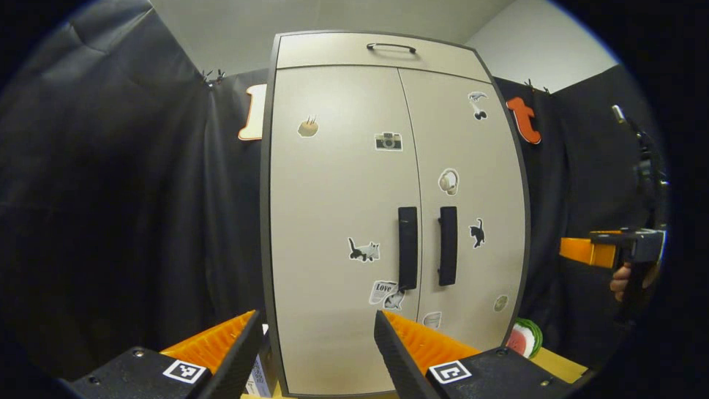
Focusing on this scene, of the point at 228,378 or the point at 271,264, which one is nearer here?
the point at 228,378

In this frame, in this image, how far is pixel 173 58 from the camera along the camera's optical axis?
1.546 feet

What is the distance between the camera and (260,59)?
91.9 cm

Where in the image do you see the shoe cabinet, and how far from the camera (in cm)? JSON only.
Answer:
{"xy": [394, 214], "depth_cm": 38.3}

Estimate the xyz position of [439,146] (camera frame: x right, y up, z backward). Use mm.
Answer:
(160, 113, -408)

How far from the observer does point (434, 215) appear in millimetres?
393

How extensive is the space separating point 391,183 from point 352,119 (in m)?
0.14

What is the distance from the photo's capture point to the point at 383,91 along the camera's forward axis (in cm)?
40.9

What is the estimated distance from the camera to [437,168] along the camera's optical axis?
40.2 centimetres

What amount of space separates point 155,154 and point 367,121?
0.61 m

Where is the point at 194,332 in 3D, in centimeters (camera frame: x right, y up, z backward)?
(-53.2, -52.4, -53.8)

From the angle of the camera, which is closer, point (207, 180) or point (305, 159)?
point (305, 159)

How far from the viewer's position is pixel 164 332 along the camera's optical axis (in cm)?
41.8

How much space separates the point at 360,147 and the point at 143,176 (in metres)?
0.58

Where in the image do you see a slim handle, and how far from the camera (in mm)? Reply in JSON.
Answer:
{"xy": [391, 46], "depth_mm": 430}

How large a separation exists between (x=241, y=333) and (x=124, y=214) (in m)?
0.57

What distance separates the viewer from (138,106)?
377 millimetres

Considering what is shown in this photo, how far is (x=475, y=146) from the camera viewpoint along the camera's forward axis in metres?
0.42

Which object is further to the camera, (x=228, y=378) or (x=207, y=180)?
(x=207, y=180)
